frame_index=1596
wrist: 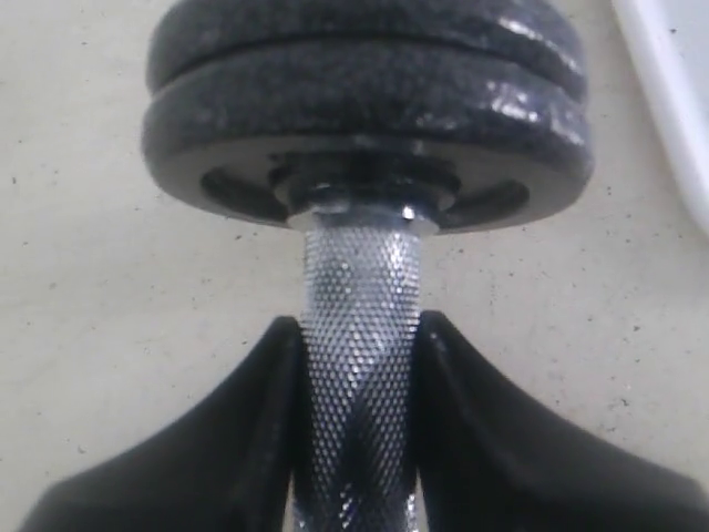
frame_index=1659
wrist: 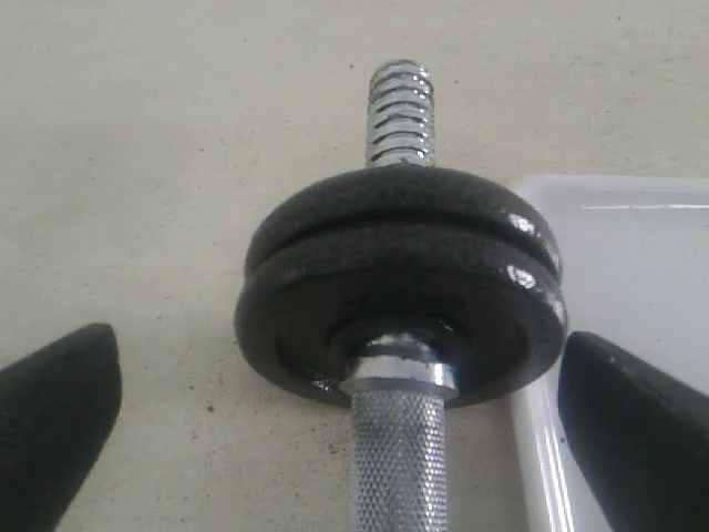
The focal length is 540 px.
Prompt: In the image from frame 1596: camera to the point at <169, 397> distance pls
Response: 16.6 centimeters

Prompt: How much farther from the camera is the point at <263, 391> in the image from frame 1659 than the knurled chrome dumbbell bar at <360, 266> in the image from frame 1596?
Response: 7.5 centimeters

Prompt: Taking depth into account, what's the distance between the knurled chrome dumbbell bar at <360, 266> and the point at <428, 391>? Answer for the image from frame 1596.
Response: 2.6 centimeters

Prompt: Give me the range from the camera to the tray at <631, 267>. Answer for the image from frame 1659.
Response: 19.5 centimeters

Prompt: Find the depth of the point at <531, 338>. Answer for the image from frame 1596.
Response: 16.4 centimeters

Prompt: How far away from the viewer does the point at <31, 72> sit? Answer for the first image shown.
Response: 21.1 centimeters

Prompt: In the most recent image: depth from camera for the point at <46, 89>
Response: 22.4 centimeters

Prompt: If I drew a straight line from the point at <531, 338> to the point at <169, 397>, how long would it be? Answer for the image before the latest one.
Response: 11.0 centimeters

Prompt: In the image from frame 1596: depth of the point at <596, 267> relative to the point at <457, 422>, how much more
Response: 8.8 centimeters

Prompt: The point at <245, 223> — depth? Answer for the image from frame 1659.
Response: 19.8 centimeters

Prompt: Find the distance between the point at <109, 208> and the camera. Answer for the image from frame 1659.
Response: 19.9 centimeters

